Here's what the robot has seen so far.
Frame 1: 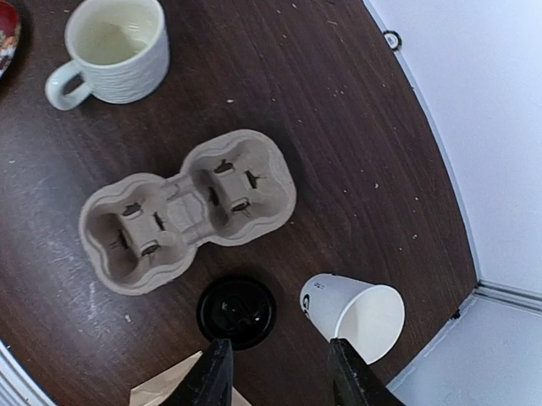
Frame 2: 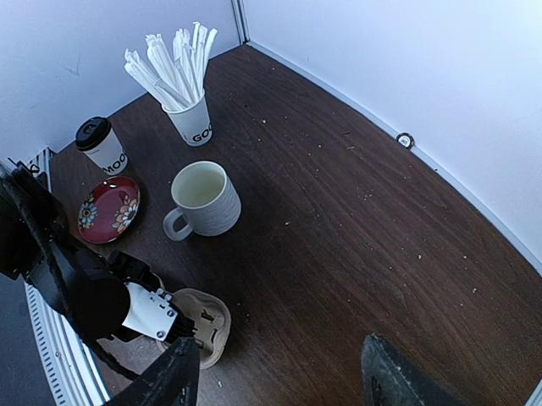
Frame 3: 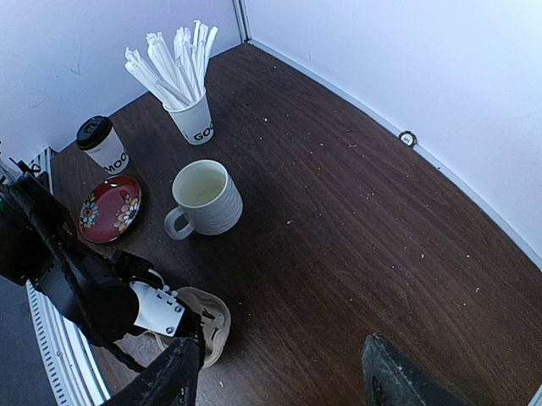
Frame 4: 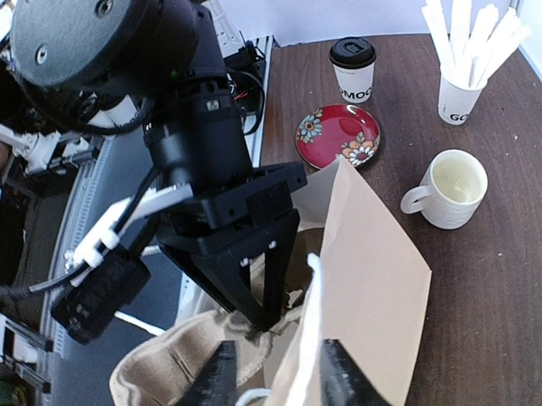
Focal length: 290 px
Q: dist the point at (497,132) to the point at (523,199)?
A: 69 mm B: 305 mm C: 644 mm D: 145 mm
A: D
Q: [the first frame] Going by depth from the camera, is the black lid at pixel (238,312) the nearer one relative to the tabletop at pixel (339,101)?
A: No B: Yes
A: B
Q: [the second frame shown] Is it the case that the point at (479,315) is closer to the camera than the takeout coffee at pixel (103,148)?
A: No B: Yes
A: B
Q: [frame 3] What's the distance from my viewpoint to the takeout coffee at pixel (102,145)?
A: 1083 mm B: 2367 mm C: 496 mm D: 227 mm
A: C
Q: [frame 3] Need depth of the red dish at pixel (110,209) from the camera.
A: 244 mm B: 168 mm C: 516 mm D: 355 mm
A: C
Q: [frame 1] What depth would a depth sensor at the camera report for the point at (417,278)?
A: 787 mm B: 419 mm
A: B
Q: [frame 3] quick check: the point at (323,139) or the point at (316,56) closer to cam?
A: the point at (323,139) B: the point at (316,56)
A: A
